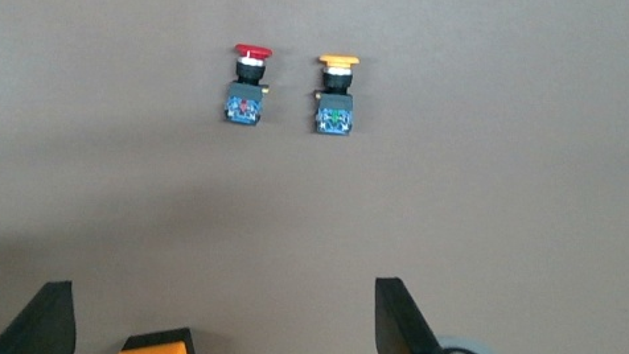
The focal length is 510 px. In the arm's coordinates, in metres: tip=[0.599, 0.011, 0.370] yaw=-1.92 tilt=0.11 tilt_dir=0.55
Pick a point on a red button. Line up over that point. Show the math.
Red button: pixel (249, 85)
Spot straight below the gripper: (274, 141)
Offset right in the picture ~ -0.024 m
Offset up in the picture ~ 0.059 m
Picture right, in the arm's axes = (cos(yaw), sin(yaw)) = (cos(-1.92), sin(-1.92)) = (-0.342, -0.940)
Picture up, in the arm's axes = (-sin(yaw), cos(yaw)) = (0.940, -0.342)
Move = offset right * picture right + offset up * picture up = -0.024 * (-0.342, -0.940) + 0.059 * (0.940, -0.342) = (0.064, 0.002) m
New position = tip + move = (0.599, 0.011) + (0.064, 0.002) = (0.663, 0.013) m
Distance to move = sqrt(0.064**2 + 0.002**2) = 0.064 m
Lined up before the move (within 0.02 m)? 0.064 >= 0.02, so no
